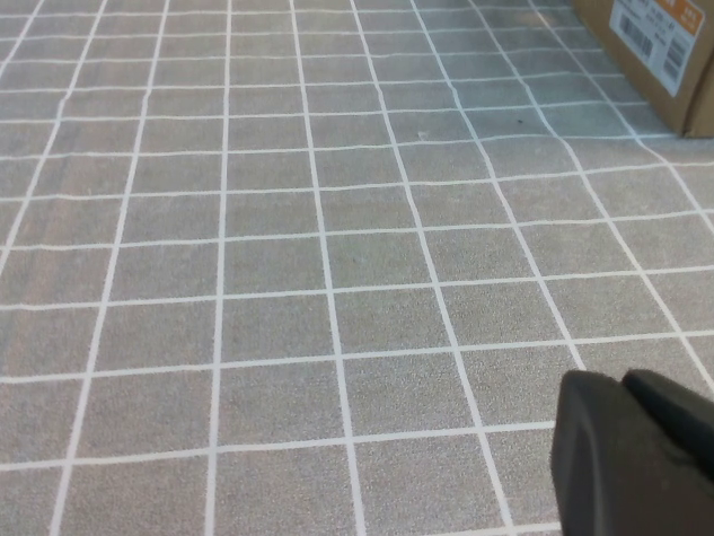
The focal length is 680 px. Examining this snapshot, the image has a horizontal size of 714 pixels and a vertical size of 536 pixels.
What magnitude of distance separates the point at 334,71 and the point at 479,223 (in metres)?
0.178

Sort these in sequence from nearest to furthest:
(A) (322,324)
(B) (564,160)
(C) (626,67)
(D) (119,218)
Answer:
(A) (322,324), (D) (119,218), (B) (564,160), (C) (626,67)

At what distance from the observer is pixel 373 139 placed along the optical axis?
401 millimetres

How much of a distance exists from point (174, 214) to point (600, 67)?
312 millimetres

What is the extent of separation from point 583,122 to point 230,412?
0.287 meters

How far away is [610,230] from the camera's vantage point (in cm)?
34.3

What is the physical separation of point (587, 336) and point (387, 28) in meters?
0.316

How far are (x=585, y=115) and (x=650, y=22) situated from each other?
0.071m

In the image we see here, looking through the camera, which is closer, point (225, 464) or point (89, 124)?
point (225, 464)

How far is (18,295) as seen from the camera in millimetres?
297

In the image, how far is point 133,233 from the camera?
13.01 inches

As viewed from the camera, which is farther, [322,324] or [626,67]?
[626,67]

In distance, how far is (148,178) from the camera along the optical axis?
14.32 inches

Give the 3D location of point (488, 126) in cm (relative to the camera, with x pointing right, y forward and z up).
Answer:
(7.9, 41.4, 8.5)

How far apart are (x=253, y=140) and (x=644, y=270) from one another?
22.0 cm

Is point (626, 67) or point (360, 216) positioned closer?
point (360, 216)

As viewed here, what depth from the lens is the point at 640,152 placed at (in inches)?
15.56

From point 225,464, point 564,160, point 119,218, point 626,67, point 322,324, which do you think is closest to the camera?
point 225,464

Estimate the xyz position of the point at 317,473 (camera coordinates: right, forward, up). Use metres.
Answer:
(-0.014, 0.237, -0.071)

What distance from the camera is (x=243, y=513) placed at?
22.5 cm

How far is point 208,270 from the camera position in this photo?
0.312 meters

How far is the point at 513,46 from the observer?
50.0 centimetres

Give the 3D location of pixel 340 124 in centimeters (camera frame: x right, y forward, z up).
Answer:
(-1.0, 41.1, 8.6)
